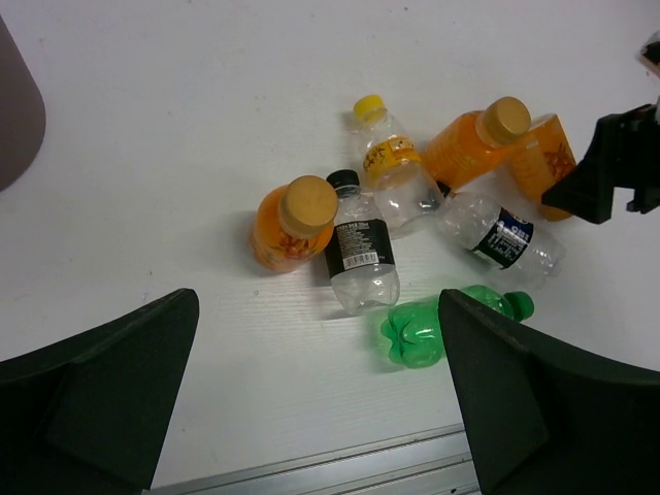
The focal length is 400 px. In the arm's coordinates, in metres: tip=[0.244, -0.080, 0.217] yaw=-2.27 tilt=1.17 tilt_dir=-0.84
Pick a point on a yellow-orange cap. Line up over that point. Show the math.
Yellow-orange cap: pixel (307, 203)
Where the gripper would land: (249, 335)
Gap right in the image ≈ 0.022 m
Gap up in the image ≈ 0.080 m
Image right, in the arm's axes = (cos(yaw), sin(yaw)) = (cos(-2.27), sin(-2.27)) = (-0.644, -0.765)
Image up, in the arm's axes = (-sin(yaw), cos(yaw)) = (0.765, -0.644)
Move = gap right × image right + gap up × image up = 0.022 × (-0.644, -0.765) + 0.080 × (0.765, -0.644) = (0.047, -0.068) m
Goal = tip + move = (0.244, -0.080) + (0.047, -0.068) = (0.291, -0.148) m
Length of the move = √(0.047² + (-0.068)²) = 0.083 m
Already lined up (within 0.02 m)? 0.083 ≥ 0.02, so no
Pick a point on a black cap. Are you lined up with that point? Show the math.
Black cap: pixel (342, 177)
Where the gripper would land: (249, 335)
Gap right in the image ≈ 0.075 m
Gap up in the image ≈ 0.144 m
Image right, in the arm's axes = (cos(yaw), sin(yaw)) = (cos(-2.27), sin(-2.27)) = (-0.644, -0.765)
Image up, in the arm's axes = (-sin(yaw), cos(yaw)) = (0.765, -0.644)
Move = gap right × image right + gap up × image up = 0.075 × (-0.644, -0.765) + 0.144 × (0.765, -0.644) = (0.062, -0.150) m
Goal = tip + move = (0.244, -0.080) + (0.062, -0.150) = (0.306, -0.230) m
Length of the move = √(0.062² + (-0.150)²) = 0.162 m
Lined up (within 0.02 m)? 0.162 ≥ 0.02, so no
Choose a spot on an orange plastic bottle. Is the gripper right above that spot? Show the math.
Orange plastic bottle: pixel (541, 157)
Where the gripper would land: (249, 335)
Gap right in the image ≈ 0.295 m
Gap up in the image ≈ 0.189 m
Image right, in the arm's axes = (cos(yaw), sin(yaw)) = (cos(-2.27), sin(-2.27)) = (-0.644, -0.765)
Image up, in the arm's axes = (-sin(yaw), cos(yaw)) = (0.765, -0.644)
Move = gap right × image right + gap up × image up = 0.295 × (-0.644, -0.765) + 0.189 × (0.765, -0.644) = (-0.045, -0.347) m
Goal = tip + move = (0.244, -0.080) + (-0.045, -0.347) = (0.199, -0.427) m
Length of the move = √((-0.045)² + (-0.347)²) = 0.350 m
Lined up (within 0.02 m)? 0.350 ≥ 0.02, so no
